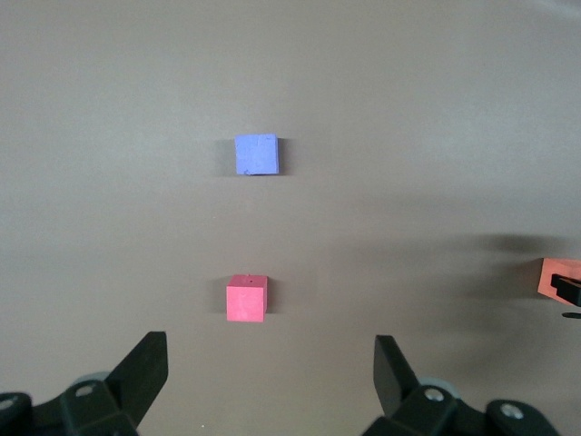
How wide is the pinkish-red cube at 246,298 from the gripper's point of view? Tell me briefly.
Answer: Approximately 66 mm.
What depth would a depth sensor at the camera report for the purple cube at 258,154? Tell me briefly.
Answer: I'd say 530 mm.
